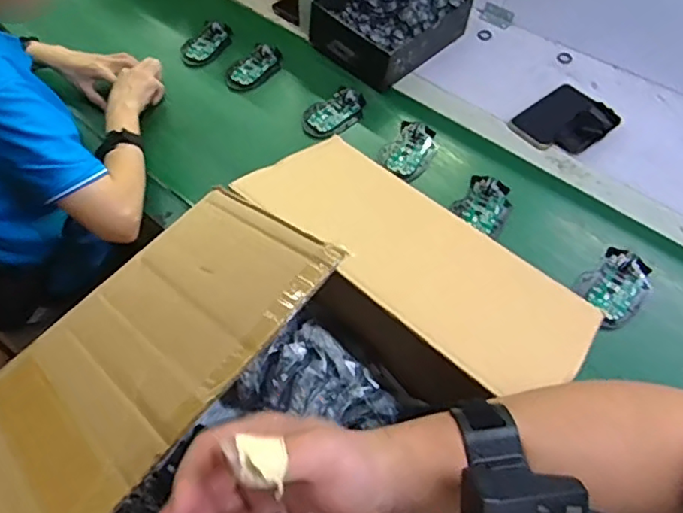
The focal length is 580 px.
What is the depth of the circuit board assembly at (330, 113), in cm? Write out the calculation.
Endpoints: (303, 132), (363, 95)
Real size ≈ 11.8 cm
Size in pixels = √((363 − 303)² + (132 − 95)²) = 70 px
Depth = focal length × real size / size in pixels = 580 × 11.8 / 70 = 97.8 cm
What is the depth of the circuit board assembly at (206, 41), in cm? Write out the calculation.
Endpoints: (184, 64), (229, 26)
Real size ≈ 11.1 cm
Size in pixels = √((229 − 184)² + (64 − 26)²) = 59 px
Depth = focal length × real size / size in pixels = 580 × 11.1 / 59 = 109.1 cm
